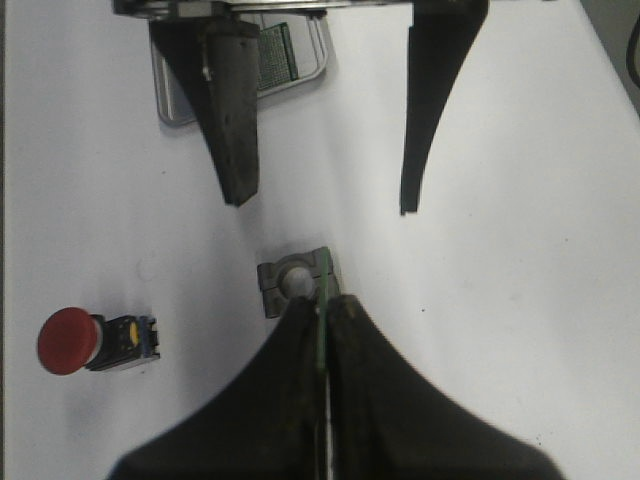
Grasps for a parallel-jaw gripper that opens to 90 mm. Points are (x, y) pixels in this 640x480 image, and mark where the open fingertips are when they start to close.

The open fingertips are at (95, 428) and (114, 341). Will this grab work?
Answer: No

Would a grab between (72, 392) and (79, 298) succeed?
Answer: Yes

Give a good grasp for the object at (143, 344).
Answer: [[90, 392], [108, 295]]

